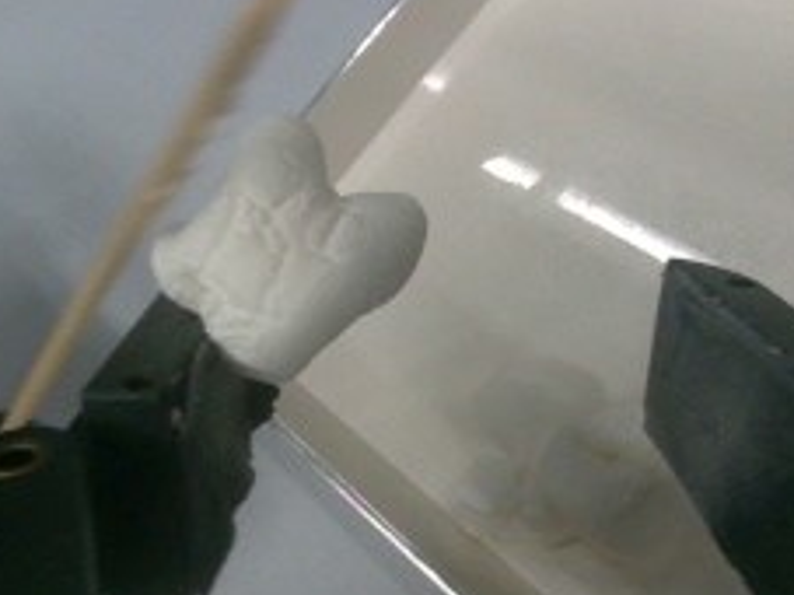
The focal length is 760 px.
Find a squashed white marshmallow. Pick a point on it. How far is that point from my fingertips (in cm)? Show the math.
Where the fingertips would meet: pixel (440, 320), depth ~ 11.2 cm
Squashed white marshmallow: pixel (292, 257), depth ~ 8.2 cm
Ahead = object depth - fingertip depth = 8.2 - 11.2 = -3.0 cm
Right of the fingertips ~ -1.8 cm
Down from the fingertips ~ -0.9 cm
Straight-line distance = sqrt(ahead**2 + right**2 + down**2) = sqrt((-3.0)**2 + (-1.8)**2 + (-0.9)**2) = 3.6 cm
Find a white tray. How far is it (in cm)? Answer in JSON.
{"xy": [760, 82], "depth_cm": 16.1}
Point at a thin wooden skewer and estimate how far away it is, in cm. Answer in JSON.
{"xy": [271, 5], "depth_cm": 23.4}
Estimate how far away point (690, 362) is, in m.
0.091
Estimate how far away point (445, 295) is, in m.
0.167
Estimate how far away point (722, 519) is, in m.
0.086
